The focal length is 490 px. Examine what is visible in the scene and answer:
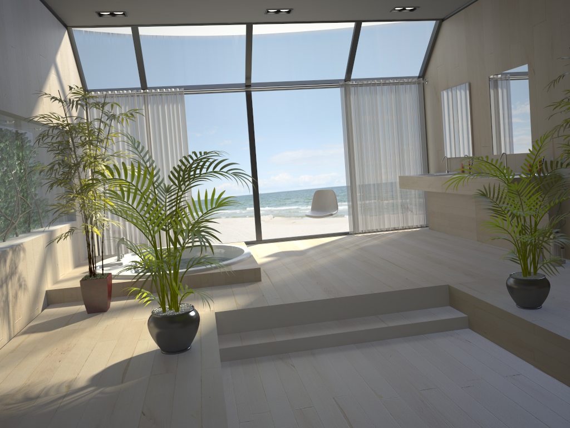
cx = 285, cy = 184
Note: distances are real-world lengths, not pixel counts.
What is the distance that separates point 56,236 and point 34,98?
4.11ft

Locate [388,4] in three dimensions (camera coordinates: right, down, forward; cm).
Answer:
(116, -203, 555)

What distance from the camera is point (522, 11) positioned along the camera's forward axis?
15.8ft

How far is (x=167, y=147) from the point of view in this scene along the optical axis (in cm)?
628

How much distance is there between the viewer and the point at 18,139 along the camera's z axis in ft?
12.8

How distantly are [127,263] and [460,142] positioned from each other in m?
4.15

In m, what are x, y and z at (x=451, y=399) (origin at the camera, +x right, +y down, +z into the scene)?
(0.88, 1.14, 2.60)

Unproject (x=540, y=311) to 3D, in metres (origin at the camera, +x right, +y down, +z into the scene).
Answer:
(1.61, 0.80, 3.10)

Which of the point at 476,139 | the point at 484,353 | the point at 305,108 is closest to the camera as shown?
the point at 484,353

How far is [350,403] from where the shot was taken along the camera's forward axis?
2.64m

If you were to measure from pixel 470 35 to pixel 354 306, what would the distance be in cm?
369

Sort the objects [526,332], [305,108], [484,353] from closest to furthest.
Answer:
[526,332], [484,353], [305,108]

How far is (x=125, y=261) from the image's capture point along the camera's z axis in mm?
5194

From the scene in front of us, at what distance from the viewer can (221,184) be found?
16.8m

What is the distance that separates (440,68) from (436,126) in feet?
2.53

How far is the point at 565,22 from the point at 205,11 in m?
3.51

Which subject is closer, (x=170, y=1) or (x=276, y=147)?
(x=170, y=1)

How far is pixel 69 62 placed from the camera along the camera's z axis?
5565 millimetres

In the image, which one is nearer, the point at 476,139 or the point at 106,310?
the point at 106,310

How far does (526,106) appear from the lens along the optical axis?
4860 millimetres

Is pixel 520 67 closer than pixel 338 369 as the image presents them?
No

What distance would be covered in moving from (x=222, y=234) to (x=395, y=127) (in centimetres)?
1091

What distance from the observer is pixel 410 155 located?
6.89 meters
